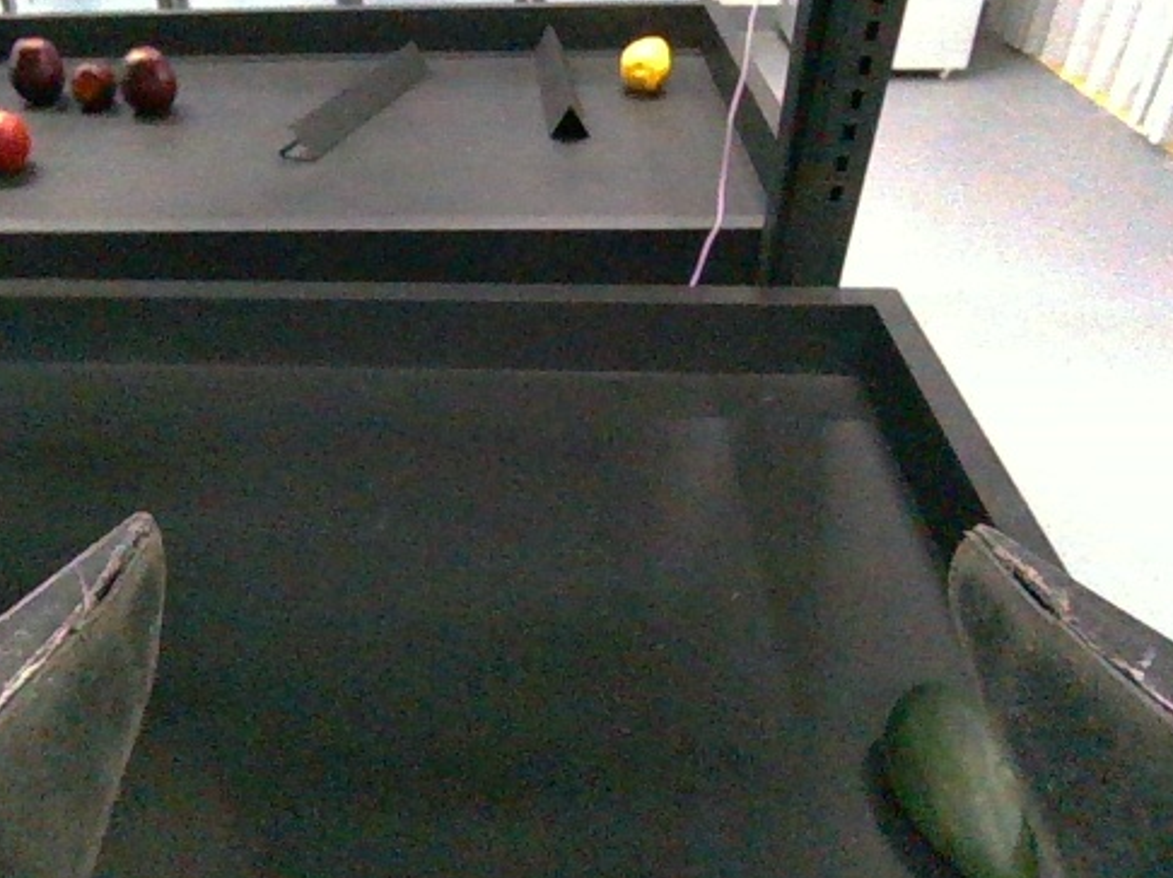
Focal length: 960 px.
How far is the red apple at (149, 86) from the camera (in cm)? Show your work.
Actual span ≈ 9.3 cm
Opposite edges: (149, 47), (149, 116)
Apparent span = 116 − 47 = 69 px
Distance = focal length × actual span ÷ apparent span = 960 × 9.3 ÷ 69 = 129.4 cm
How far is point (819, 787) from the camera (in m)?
0.481
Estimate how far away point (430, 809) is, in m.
0.481
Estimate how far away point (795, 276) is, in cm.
78.3
